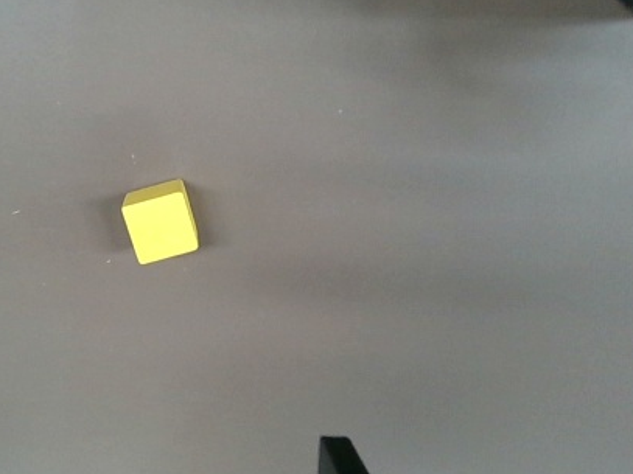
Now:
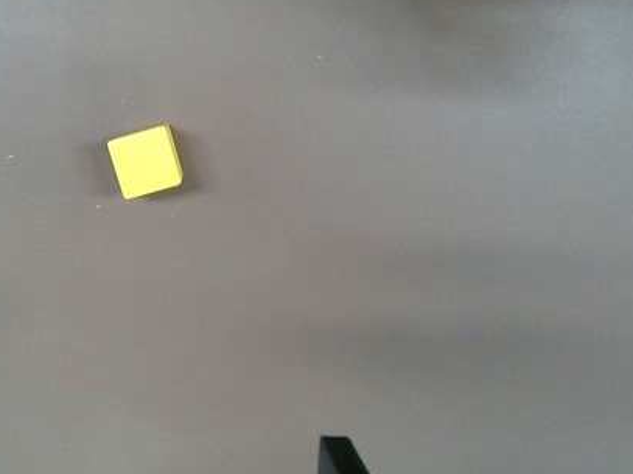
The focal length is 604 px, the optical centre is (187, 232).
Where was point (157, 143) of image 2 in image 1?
[174, 210]
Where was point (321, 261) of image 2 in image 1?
[334, 311]
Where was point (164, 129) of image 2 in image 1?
[180, 195]
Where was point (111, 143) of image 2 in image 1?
[125, 208]
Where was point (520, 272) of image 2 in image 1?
[529, 319]
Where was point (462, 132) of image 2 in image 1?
[480, 186]
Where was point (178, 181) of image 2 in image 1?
[195, 245]
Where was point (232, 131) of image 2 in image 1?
[247, 185]
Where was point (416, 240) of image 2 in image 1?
[429, 289]
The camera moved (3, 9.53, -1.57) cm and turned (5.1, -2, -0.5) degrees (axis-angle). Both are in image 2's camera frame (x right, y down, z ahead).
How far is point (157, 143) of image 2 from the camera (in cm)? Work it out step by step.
In image 1: (174, 210)
Lens distortion: small
With the camera's turn undone = (174, 210) rotated by (-5.1, 2, 0.5) degrees = (195, 264)
Shift in y = 264 - 143 = 121 px
Pixels from centre = 264 - 232 = 32 px
Depth = (focal length × move down - pixels from centre × move ahead) / shift = (604 × 9.53 - 32 × (-1.57)) / 121 = (5756.12 - (-50.24)) / 121 = 5806.36 / 121 = 48.0 cm
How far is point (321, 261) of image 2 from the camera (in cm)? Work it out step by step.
In image 1: (334, 311)
Lens distortion: small
With the camera's turn undone = (334, 311) rotated by (-5.1, 2, 0.5) degrees = (358, 369)
Shift in y = 369 - 261 = 108 px
Pixels from centre = 369 - 232 = 137 px
Depth = (focal length × move down - pixels from centre × move ahead) / shift = (604 × 9.53 - 137 × (-1.57)) / 108 = (5756.12 - (-215.09)) / 108 = 5971.21 / 108 = 55.3 cm
